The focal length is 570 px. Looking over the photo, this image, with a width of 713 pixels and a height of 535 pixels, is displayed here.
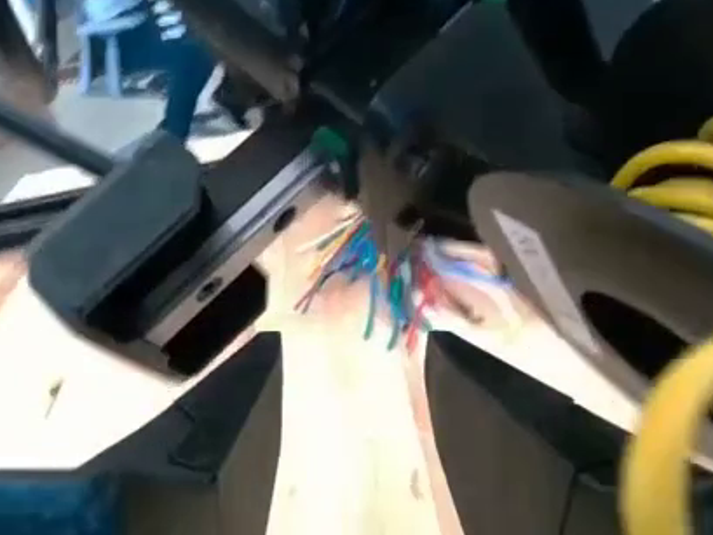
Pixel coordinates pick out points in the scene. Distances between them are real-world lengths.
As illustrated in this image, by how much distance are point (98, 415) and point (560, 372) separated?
269mm

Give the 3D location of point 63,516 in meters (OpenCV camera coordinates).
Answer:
(-0.018, 0.015, 0.033)

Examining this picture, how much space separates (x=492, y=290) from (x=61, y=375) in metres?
0.292

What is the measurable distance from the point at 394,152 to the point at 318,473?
0.731ft

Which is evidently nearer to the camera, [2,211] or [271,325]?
[271,325]

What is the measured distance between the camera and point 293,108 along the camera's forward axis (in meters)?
0.109

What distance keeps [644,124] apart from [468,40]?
3.2 cm

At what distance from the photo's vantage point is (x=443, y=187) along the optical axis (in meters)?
0.116

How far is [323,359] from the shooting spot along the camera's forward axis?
34.4cm

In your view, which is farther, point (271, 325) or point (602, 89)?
point (271, 325)

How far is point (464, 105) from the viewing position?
93 mm

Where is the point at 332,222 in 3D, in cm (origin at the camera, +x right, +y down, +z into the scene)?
(-2.1, -3.7, 46.9)

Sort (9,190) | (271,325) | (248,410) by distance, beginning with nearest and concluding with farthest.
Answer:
(248,410), (271,325), (9,190)

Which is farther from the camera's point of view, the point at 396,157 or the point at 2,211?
the point at 2,211

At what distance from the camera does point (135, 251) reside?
8.1 cm

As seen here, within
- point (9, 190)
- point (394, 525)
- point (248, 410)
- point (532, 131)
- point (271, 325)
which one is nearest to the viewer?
point (248, 410)

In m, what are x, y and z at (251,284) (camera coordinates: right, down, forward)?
(-0.024, 0.004, 0.129)

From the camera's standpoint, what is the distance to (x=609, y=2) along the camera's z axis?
102mm

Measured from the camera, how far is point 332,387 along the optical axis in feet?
1.066

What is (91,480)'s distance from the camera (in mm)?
34

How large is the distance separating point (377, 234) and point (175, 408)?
65 millimetres

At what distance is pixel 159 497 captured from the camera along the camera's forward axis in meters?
0.040

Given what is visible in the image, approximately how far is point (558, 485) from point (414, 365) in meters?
0.268
